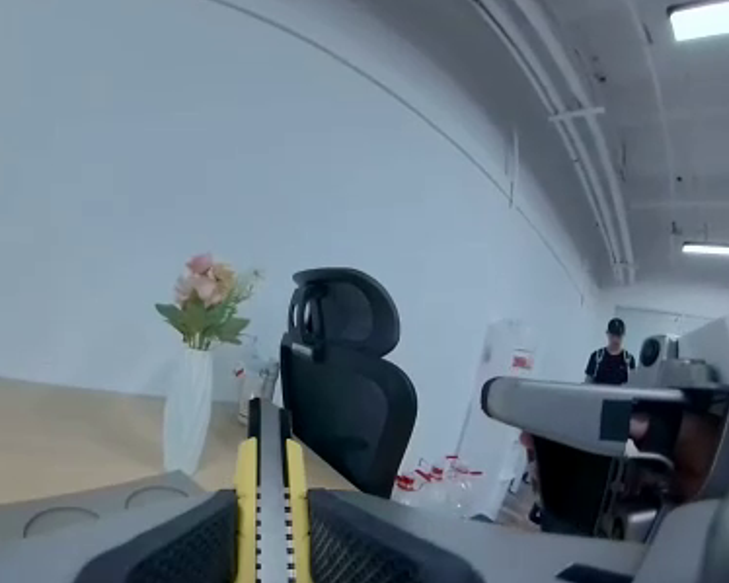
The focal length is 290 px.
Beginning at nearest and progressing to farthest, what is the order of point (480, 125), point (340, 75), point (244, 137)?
1. point (244, 137)
2. point (340, 75)
3. point (480, 125)

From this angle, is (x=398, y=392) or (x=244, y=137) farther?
(x=244, y=137)

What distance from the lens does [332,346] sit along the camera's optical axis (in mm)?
574

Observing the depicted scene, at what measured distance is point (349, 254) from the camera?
3.710 feet

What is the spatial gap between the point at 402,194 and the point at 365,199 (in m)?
0.22

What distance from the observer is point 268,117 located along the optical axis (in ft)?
3.03

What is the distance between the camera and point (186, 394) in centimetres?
34.8

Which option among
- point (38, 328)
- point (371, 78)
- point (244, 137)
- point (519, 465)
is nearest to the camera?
point (38, 328)

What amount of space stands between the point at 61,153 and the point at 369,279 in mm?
868

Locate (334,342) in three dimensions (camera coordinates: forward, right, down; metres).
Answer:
(0.595, -0.059, 0.102)

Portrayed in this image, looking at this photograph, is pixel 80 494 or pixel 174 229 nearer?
pixel 80 494

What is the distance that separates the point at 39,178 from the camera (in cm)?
46.2

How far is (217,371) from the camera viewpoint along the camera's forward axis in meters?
0.78

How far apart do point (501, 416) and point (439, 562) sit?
0.12 m

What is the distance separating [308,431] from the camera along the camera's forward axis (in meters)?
0.68

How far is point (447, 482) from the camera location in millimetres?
1224

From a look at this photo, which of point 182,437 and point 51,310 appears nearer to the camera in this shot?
point 182,437

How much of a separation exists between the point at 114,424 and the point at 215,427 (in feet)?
0.79

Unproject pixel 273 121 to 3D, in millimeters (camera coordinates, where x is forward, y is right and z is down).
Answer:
(937, -272, -592)

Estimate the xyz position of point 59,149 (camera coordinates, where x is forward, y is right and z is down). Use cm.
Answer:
(49.5, -75.9, -44.3)

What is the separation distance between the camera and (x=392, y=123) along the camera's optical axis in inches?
52.07

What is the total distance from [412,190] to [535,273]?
1503 millimetres

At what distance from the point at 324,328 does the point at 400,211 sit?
2.758 ft
